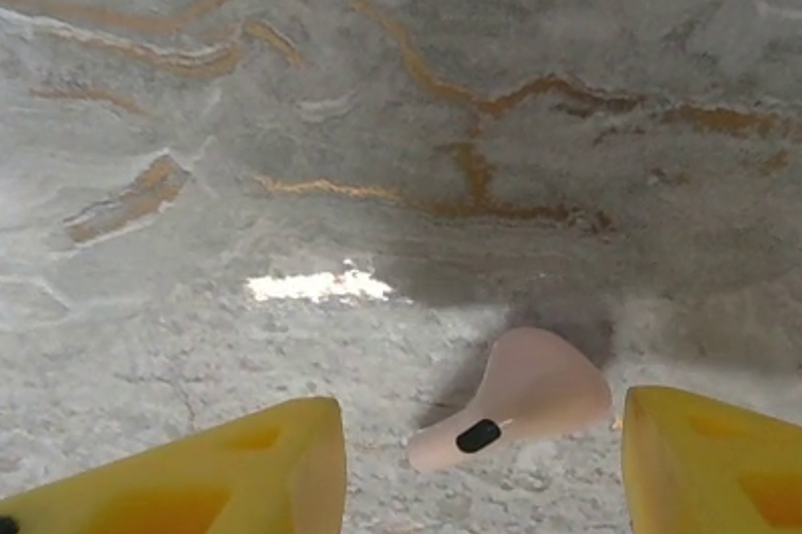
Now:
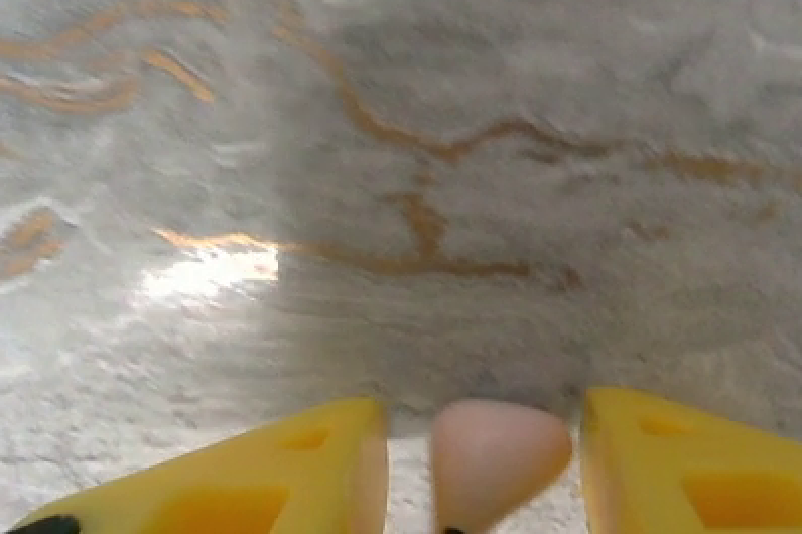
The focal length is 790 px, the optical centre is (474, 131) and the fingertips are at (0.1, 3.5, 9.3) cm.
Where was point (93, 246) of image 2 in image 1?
[204, 191]
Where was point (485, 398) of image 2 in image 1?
[529, 333]
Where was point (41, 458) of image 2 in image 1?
[157, 378]
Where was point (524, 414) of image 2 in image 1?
[564, 352]
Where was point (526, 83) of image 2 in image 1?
[560, 45]
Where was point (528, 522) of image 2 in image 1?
[571, 452]
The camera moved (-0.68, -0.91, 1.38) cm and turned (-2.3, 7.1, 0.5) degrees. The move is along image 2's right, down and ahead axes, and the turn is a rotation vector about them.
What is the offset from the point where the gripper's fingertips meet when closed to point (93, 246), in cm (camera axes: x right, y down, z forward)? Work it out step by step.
Match in image 1: (204, 191)
Lens distortion: small
Corrected for the turn = (204, 191) rotated by (2.3, -7.1, -0.5) degrees = (90, 164)
Parallax in y = 164 - 246 = -82 px
Pixels from centre = 164 - 131 = 33 px
Depth = (focal length * move down - pixels from centre * move ahead) / parallax = (790 * (-0.91) - 33 * 1.38) / (-82) = (-718.9 - 45.54) / (-82) = -764.44 / (-82) = 9.3 cm
Right of the camera = (x - centre x) * depth / focal length = (93 - 474) * 9.3 / 790 = -4.5 cm
Down from the camera = (y - centre y) * depth / focal length = (246 - 131) * 9.3 / 790 = 1.4 cm
From the fingertips = (right, down, depth) - fingertips = (-4.5, 1.4, 9.3) - (0.1, 3.5, 9.3) = (-4.6, -2.1, 0.0) cm
Between the fingers? no
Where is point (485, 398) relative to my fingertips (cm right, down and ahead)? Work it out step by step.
Match in image 1: (529, 333)
Lens distortion: small
Corrected for the turn = (529, 333) rotated by (2.3, -7.1, -0.5) degrees = (433, 299)
Parallax in y = 299 - 398 = -99 px
Pixels from centre = 299 - 131 = 168 px
Depth = (focal length * move down - pixels from centre * move ahead) / parallax = (790 * (-0.91) - 168 * 1.38) / (-99) = (-718.9 - 231.84) / (-99) = -950.74 / (-99) = 9.6 cm
Right of the camera = (x - centre x) * depth / focal length = (485 - 474) * 9.6 / 790 = 0.1 cm
Down from the camera = (y - centre y) * depth / focal length = (398 - 131) * 9.6 / 790 = 3.2 cm
From the fingertips = (right, down, depth) - fingertips = (0.1, 3.2, 9.6) - (0.1, 3.5, 9.3) = (0.0, -0.3, 0.3) cm
Between the fingers? yes
